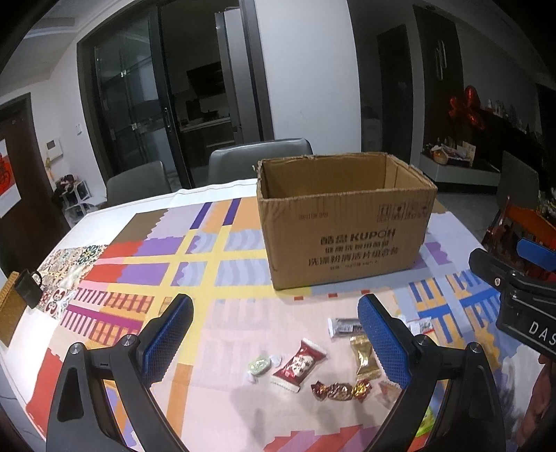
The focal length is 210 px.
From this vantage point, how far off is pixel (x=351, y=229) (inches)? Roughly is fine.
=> 10 inches
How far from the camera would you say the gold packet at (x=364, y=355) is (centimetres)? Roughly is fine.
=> 20 centimetres
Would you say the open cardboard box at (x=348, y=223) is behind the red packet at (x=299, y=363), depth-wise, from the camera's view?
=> Yep
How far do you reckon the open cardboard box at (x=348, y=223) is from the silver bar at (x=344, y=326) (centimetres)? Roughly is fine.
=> 12 centimetres
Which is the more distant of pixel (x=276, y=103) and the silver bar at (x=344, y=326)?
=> Pixel (x=276, y=103)
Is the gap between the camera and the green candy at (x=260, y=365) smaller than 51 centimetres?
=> Yep
